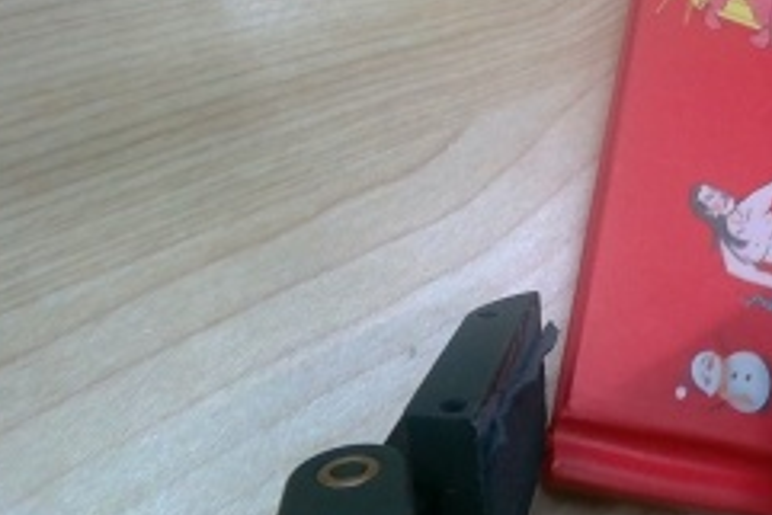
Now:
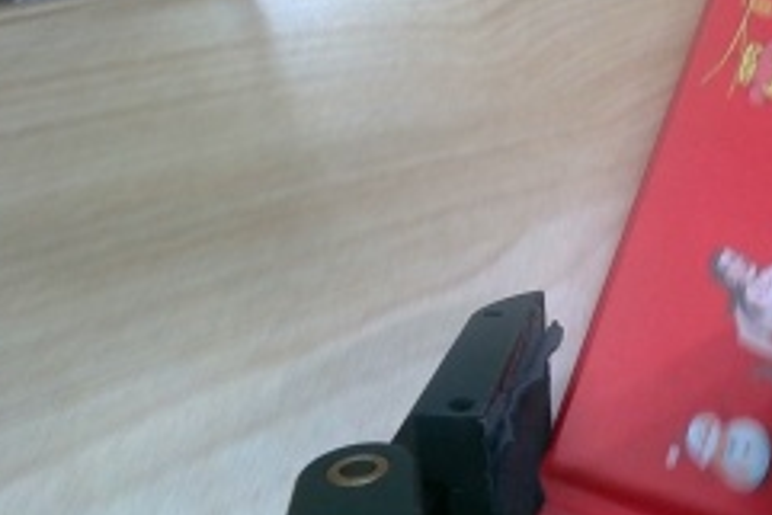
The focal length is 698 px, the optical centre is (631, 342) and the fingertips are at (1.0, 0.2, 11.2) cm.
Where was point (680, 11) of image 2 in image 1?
out of view
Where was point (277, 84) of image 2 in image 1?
out of view
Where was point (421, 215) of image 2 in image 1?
[365, 107]
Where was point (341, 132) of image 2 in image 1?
[273, 26]
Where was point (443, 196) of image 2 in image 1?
[386, 88]
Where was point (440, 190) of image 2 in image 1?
[382, 82]
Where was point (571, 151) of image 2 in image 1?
[512, 40]
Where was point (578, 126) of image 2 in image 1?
[516, 14]
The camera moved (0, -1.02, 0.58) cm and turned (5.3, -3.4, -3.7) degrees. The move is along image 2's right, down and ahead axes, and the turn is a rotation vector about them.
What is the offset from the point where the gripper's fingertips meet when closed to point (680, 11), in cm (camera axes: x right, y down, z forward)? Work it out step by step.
Match in image 1: out of view, so can't triangulate
Depth ≈ 15.6 cm
Right of the camera = (x - centre x) · depth / focal length = (680 - 631) · 15.6 / 698 = 1.1 cm
Down from the camera = (y - centre y) · depth / focal length = (11 - 342) · 15.6 / 698 = -7.4 cm
From the fingertips = (right, down, depth) - fingertips = (1.1, -7.4, 15.6) - (1.0, 0.2, 11.2) = (0.1, -7.6, 4.4) cm
Between the fingers? no
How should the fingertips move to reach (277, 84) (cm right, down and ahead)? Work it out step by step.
Match in image 1: out of view, so can't triangulate
Depth ≈ 12.3 cm
Right of the camera = (x - centre x) · depth / focal length = (277 - 631) · 12.3 / 698 = -6.2 cm
Down from the camera = (y - centre y) · depth / focal length = (84 - 342) · 12.3 / 698 = -4.5 cm
From the fingertips = (right, down, depth) - fingertips = (-6.2, -4.5, 12.3) - (1.0, 0.2, 11.2) = (-7.2, -4.7, 1.1) cm
Between the fingers? no
